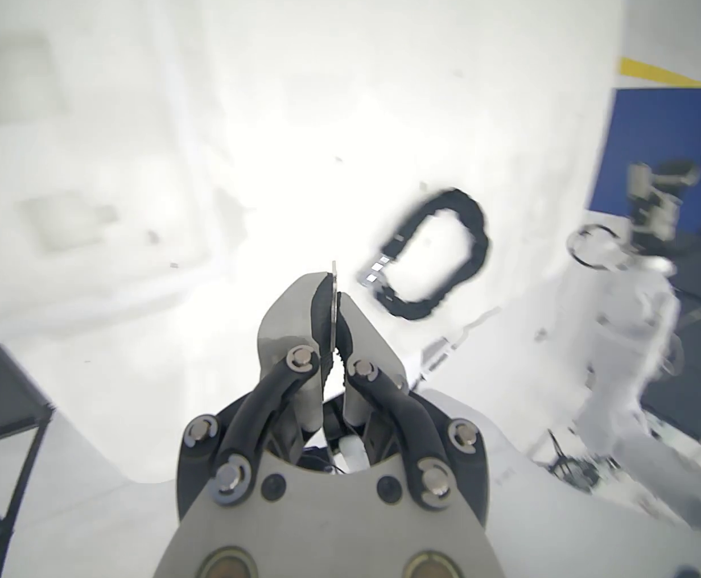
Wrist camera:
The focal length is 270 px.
range to the spot at [189, 375] = 0.285 m
spatial distance the spot at [172, 255] to the spot at [544, 372] = 3.877 m
range to the spot at [304, 83] = 0.244 m
the spot at [96, 20] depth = 0.152 m
sensor-to-spot at [502, 466] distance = 0.430 m
camera proximity the spot at [544, 372] vs the spot at [552, 449] = the spot at [544, 372]
sensor-to-spot at [172, 255] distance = 0.234 m
